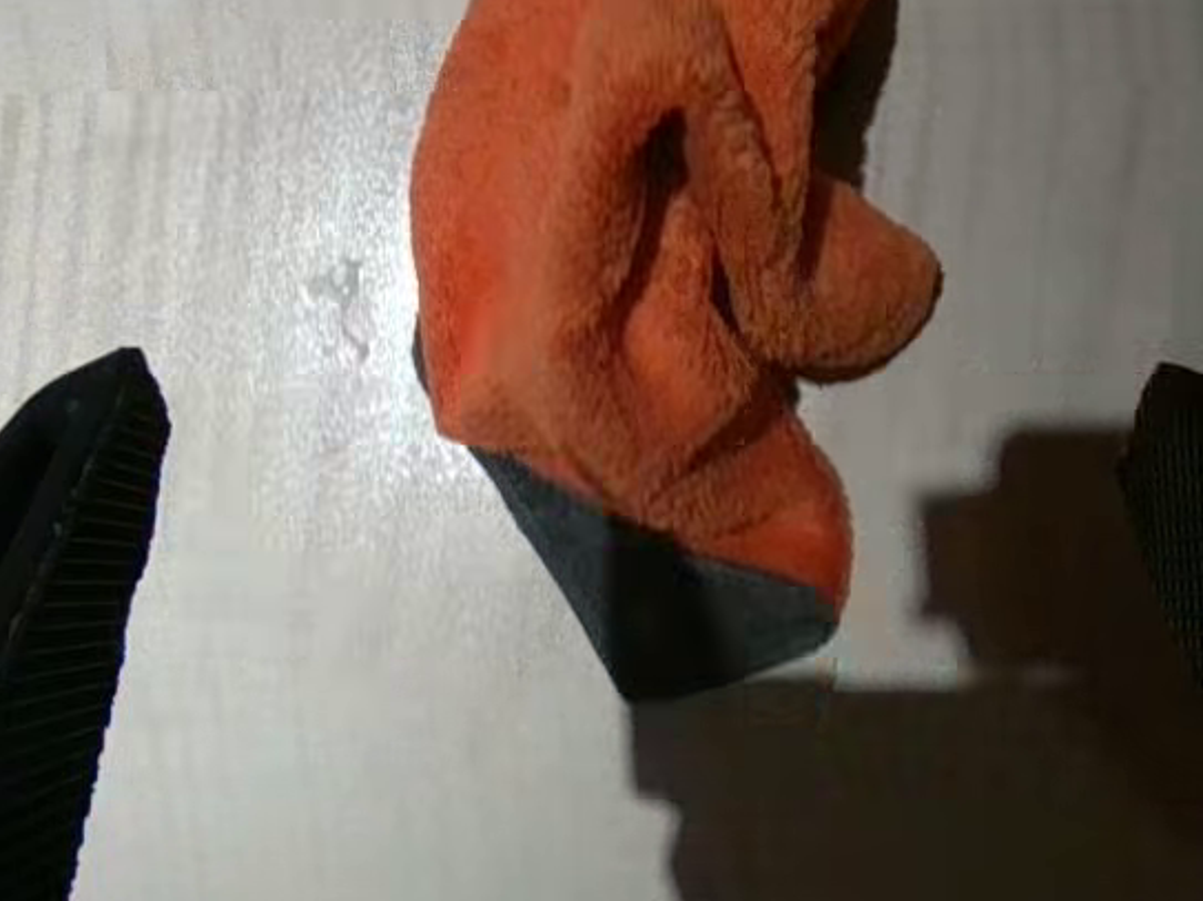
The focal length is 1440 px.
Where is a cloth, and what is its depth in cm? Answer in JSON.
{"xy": [667, 200], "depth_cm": 25.1}
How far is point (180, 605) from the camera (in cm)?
32.9
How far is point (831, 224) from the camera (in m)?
0.27
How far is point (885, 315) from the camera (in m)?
0.29
